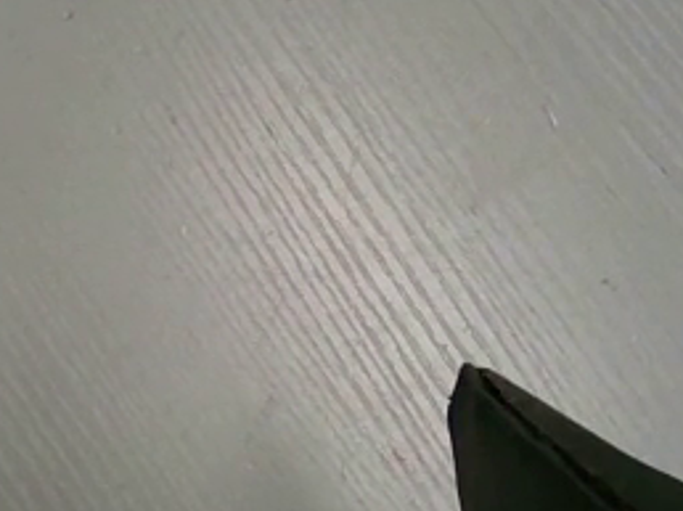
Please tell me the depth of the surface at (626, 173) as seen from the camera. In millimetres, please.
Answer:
~275 millimetres
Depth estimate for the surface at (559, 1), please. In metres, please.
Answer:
~0.283 metres
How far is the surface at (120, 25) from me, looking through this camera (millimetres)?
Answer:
~272 millimetres
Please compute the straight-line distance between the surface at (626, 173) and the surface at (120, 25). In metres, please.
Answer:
~0.137 metres
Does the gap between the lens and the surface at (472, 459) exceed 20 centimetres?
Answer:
No
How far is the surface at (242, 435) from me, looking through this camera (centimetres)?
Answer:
~25.3 centimetres
